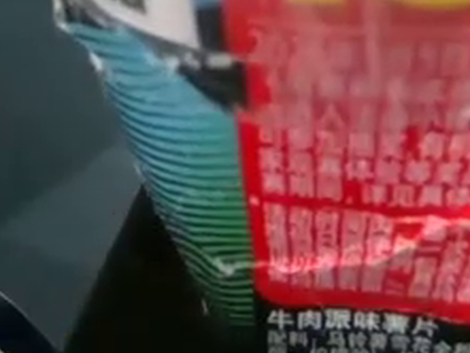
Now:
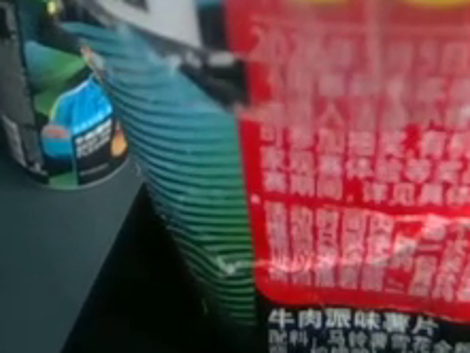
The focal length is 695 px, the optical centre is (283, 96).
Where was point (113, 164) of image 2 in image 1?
out of view
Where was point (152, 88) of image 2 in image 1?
on the gripper
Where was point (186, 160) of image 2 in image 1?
on the gripper
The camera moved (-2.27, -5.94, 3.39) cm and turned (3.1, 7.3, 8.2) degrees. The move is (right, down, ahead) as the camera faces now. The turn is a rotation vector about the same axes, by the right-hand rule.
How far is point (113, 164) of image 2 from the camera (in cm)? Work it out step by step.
Match in image 1: out of view, so can't triangulate
Depth by eye: about 29.6 cm
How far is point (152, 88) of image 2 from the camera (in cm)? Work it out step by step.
Match in image 1: it moves with the camera, so can't triangulate
Depth by eye: about 5.5 cm
